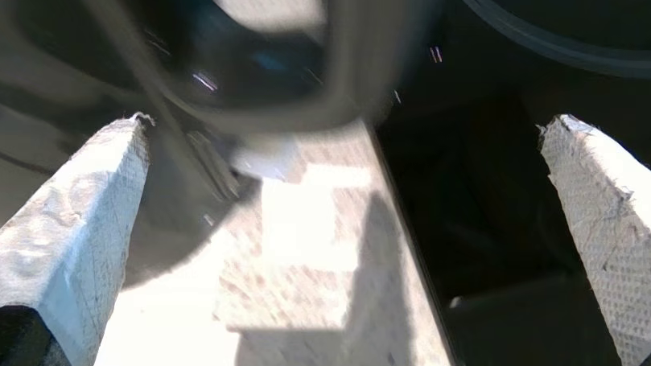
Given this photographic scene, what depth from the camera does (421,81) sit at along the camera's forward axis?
25.2 centimetres

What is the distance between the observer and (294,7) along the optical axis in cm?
27.2

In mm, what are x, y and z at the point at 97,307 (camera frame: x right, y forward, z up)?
(-41, 92, -22)

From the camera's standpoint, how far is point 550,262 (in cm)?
22.2

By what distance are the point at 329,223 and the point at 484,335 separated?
0.078 meters

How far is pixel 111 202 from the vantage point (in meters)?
0.097

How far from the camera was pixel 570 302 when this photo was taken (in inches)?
8.54

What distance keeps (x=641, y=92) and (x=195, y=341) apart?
23.3cm

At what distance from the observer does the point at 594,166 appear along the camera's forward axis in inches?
4.06

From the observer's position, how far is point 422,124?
24.4 centimetres

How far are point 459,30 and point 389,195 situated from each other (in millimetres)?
95

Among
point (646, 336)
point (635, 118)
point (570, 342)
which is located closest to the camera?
point (646, 336)

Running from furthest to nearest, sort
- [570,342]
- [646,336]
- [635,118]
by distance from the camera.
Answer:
1. [635,118]
2. [570,342]
3. [646,336]

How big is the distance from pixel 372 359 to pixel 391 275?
0.035 meters

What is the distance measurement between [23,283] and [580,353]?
0.672 feet

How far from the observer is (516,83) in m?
0.252

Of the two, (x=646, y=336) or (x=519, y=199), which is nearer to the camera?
(x=646, y=336)

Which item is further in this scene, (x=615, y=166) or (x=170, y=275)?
(x=170, y=275)

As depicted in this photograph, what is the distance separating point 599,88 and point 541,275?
98 mm

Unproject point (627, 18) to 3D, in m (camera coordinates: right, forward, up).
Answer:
(0.153, 0.265, 0.083)

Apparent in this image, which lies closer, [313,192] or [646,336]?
[646,336]

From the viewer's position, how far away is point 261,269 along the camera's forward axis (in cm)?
22.5

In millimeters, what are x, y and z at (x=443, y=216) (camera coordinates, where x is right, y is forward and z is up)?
(51, 229, -14)
